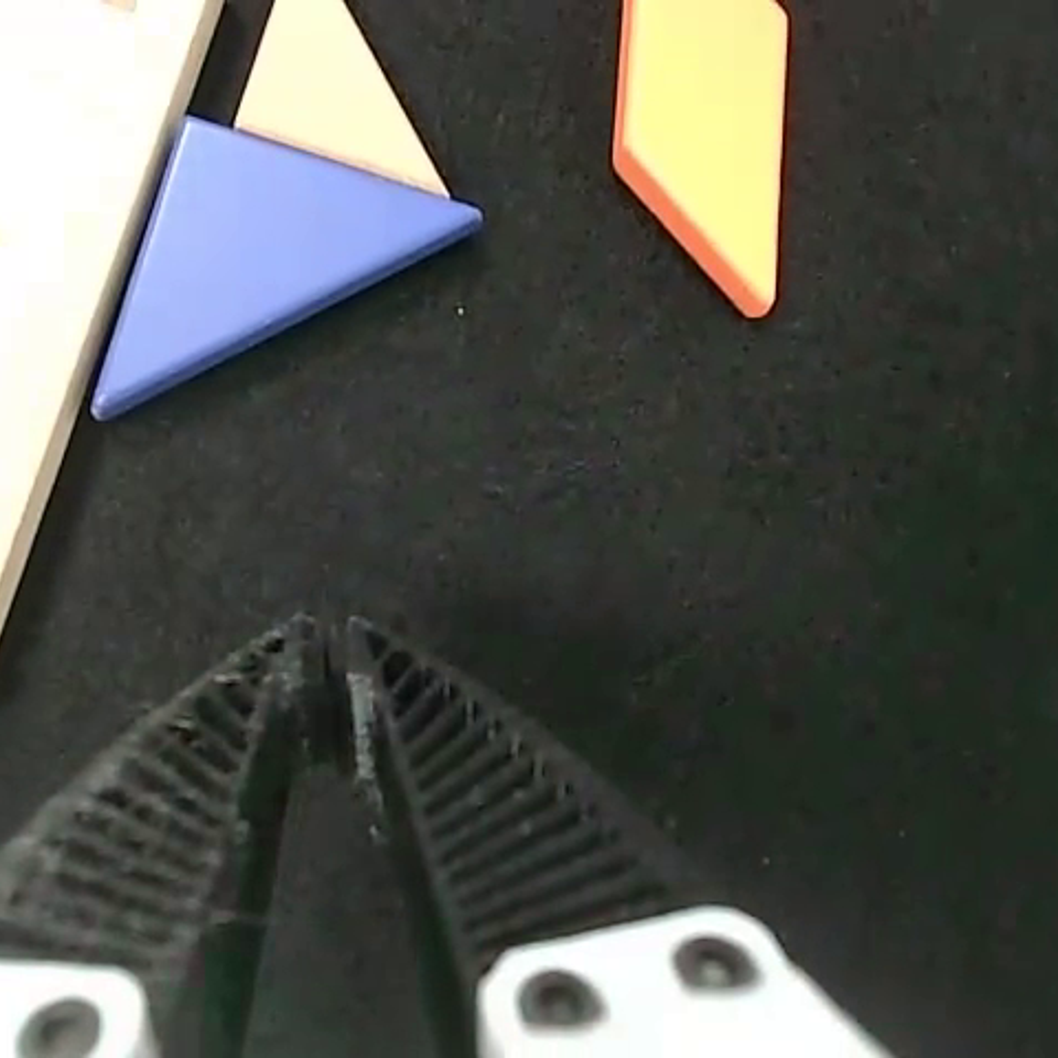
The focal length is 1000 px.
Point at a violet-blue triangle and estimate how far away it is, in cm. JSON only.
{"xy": [263, 252], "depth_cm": 15.1}
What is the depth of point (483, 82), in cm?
16.4
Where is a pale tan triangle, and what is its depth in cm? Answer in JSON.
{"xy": [331, 100], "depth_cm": 15.4}
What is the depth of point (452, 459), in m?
0.159
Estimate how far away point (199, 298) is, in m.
0.150
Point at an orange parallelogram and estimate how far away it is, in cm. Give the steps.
Location: (708, 133)
Opposite edges: (613, 153), (781, 160)
Apparent size = sqrt((781 - 613)^2 + (160 - 153)^2) = 168 px
Actual size ≈ 2.8 cm
Distance = focal length * actual size / apparent size = 1000 * 2.8 / 168 = 16.7 cm
